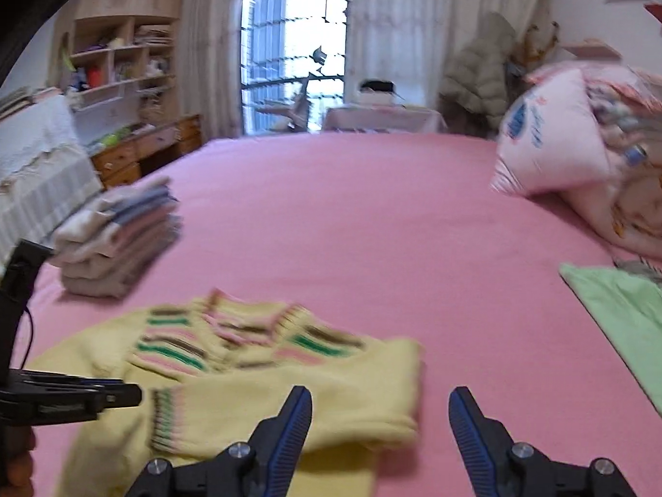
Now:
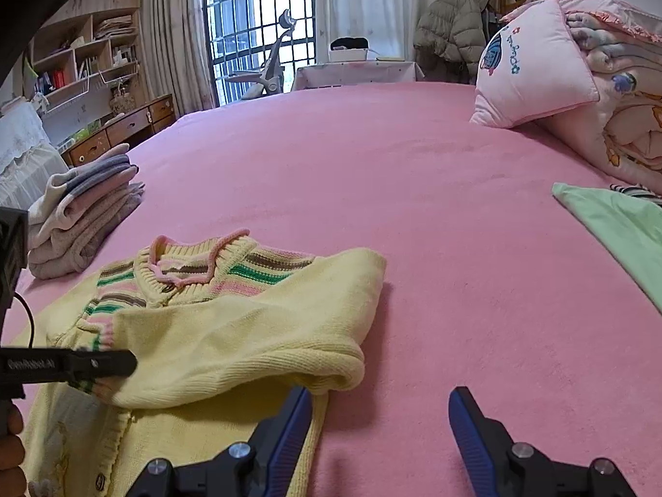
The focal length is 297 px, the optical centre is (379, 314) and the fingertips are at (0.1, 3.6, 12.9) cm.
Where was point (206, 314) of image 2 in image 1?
[275, 380]
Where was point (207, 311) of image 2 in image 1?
[275, 377]
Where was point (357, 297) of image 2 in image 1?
[409, 384]
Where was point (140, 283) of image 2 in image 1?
[199, 334]
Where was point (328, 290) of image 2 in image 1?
[384, 373]
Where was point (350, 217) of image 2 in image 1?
[388, 295]
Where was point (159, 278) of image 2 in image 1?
[219, 333]
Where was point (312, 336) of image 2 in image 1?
[378, 413]
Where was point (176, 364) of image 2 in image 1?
[251, 419]
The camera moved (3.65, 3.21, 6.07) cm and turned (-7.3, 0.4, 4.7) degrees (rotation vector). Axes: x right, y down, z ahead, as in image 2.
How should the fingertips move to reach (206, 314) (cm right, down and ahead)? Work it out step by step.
Same point in image 1: (275, 380)
Lens distortion: too large to triangulate
Estimated depth: about 18.9 cm
Right of the camera: about -12.6 cm
Down from the camera: about 0.0 cm
Offset = (right, down, depth) - fingertips = (-12.6, 0.0, 18.9) - (0.1, 3.6, 12.9) = (-12.7, -3.6, 6.0) cm
Between the fingers? no
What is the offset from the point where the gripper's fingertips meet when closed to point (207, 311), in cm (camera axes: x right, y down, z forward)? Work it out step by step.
Same point in image 1: (275, 377)
Lens distortion: too large to triangulate
Estimated depth: about 19.1 cm
Right of the camera: about -12.6 cm
Down from the camera: about -0.2 cm
Offset = (right, down, depth) - fingertips = (-12.6, -0.2, 19.1) - (0.1, 3.6, 12.9) = (-12.7, -3.8, 6.2) cm
Between the fingers? no
